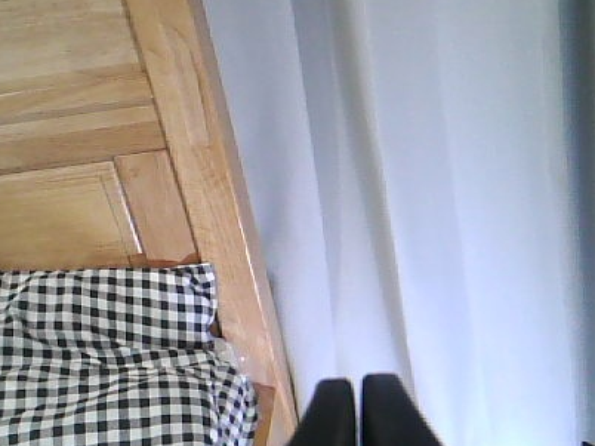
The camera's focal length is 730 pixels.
The spot at pixel column 270, row 329 closer than the spot at pixel column 141, row 440? no
In this picture, how far from the camera is the spot at pixel column 34, row 261 (cm)? Digits only. 92.1
I need to know: is the spot at pixel column 351, row 362 over 58 centimeters from the camera? yes
